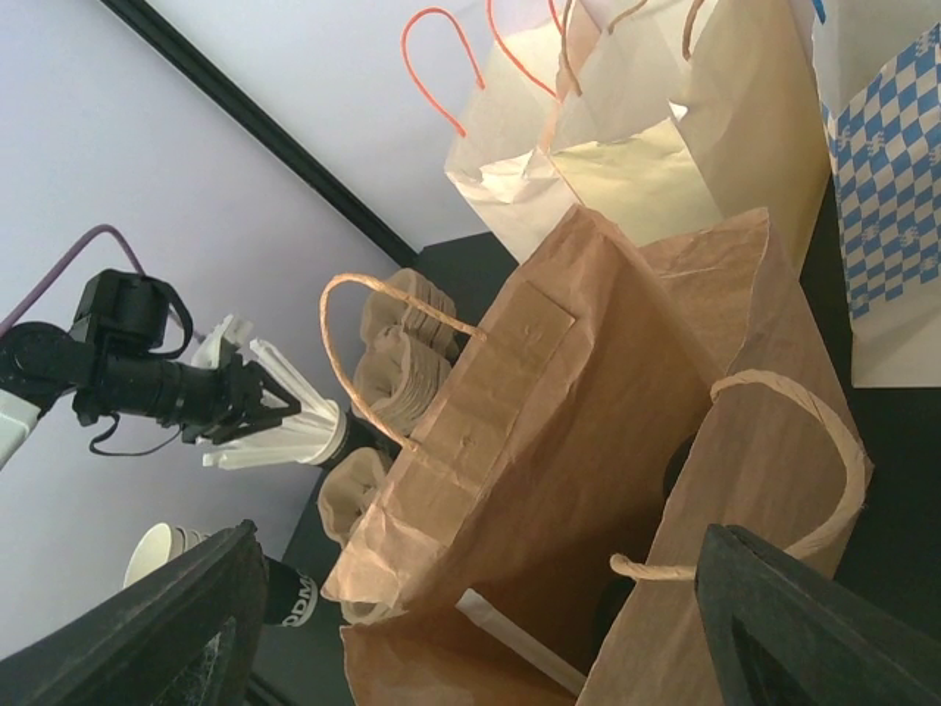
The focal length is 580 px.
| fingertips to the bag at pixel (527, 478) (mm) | 265 |
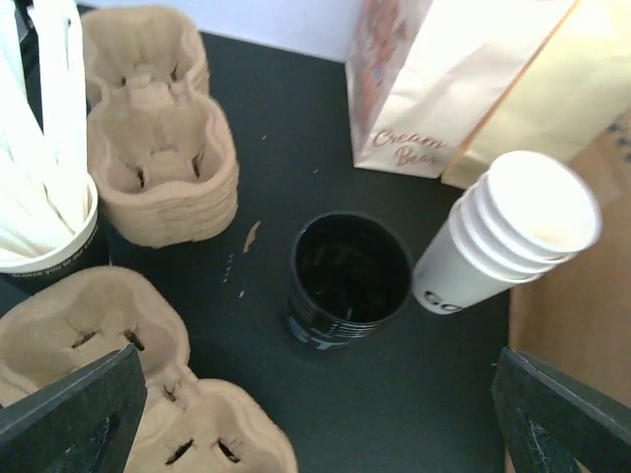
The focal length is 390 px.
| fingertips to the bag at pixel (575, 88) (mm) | 401 |
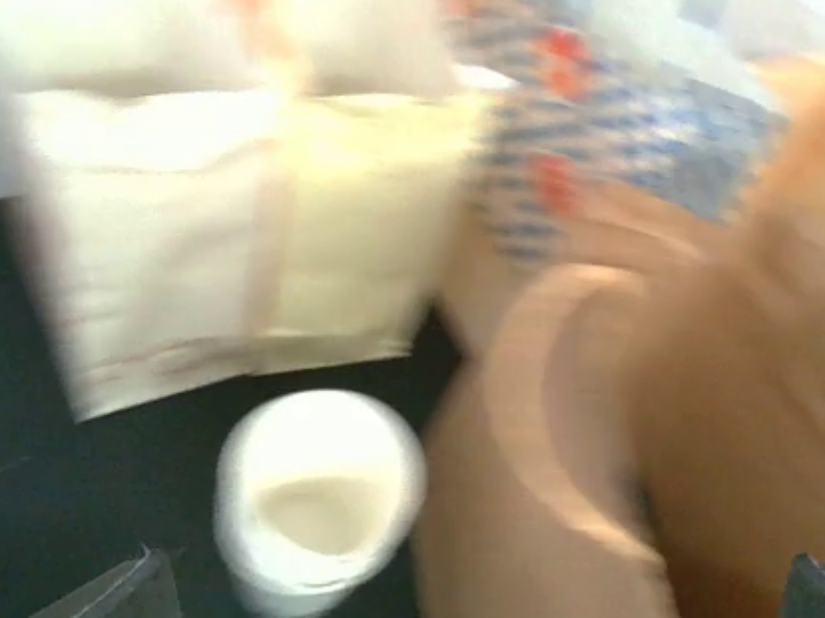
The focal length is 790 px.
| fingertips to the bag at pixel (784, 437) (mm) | 330 |
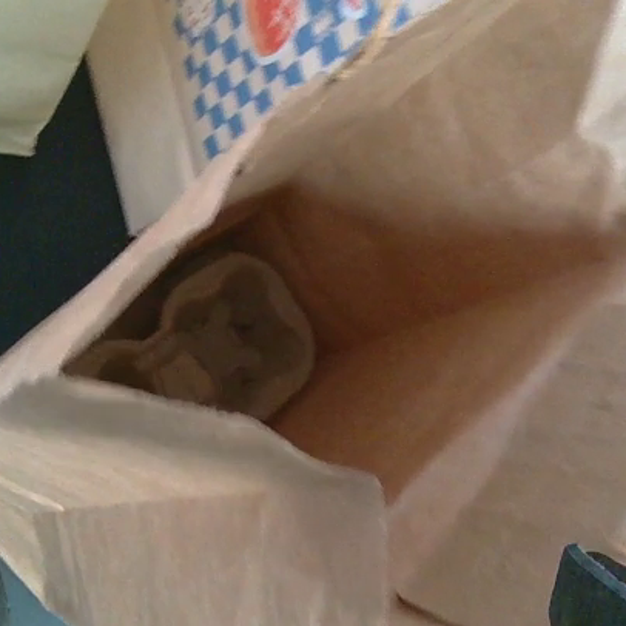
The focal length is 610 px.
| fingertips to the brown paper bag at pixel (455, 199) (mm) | 263 |
